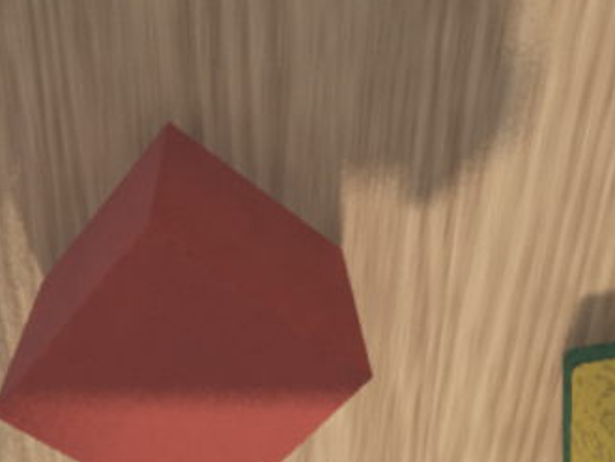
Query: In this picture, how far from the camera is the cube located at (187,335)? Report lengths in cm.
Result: 15 centimeters
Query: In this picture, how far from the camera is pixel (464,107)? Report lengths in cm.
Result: 19 centimeters
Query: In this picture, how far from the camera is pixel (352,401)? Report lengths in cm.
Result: 22 centimeters
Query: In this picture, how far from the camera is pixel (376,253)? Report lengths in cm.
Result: 20 centimeters
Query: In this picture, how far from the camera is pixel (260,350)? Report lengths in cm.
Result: 15 centimeters
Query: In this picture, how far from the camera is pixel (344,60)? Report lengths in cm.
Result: 18 centimeters
